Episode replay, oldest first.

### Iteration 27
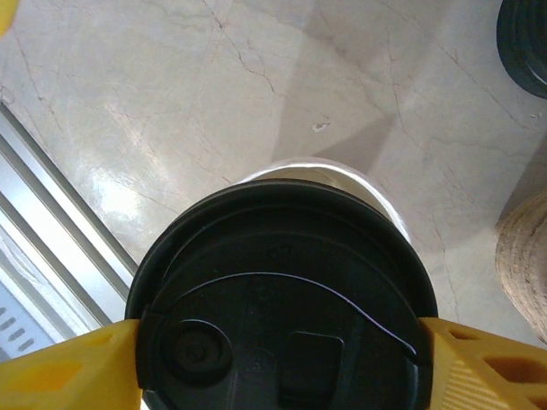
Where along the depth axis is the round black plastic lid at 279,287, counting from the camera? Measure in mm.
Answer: 84

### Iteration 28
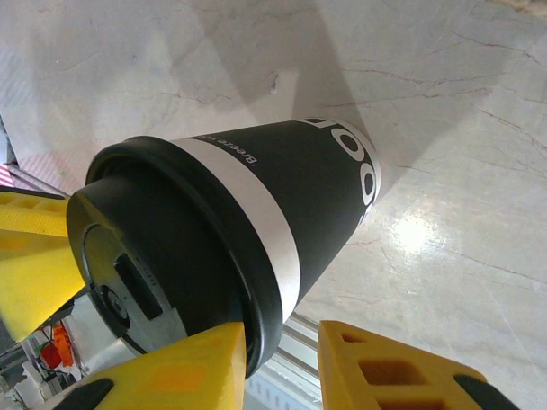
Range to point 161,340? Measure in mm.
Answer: 104
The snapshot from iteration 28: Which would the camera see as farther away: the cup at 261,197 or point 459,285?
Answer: point 459,285
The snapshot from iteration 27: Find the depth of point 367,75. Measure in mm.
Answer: 223
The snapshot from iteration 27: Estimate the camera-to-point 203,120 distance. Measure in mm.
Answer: 236
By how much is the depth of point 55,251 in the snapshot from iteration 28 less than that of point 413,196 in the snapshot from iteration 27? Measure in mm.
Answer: 100
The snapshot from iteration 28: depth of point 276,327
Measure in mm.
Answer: 102
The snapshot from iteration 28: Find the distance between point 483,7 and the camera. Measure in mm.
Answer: 132
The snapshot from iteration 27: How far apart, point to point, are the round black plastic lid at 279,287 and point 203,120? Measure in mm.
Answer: 177
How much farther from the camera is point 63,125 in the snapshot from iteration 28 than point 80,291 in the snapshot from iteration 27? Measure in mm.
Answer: 133
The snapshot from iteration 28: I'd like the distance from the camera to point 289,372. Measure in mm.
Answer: 301
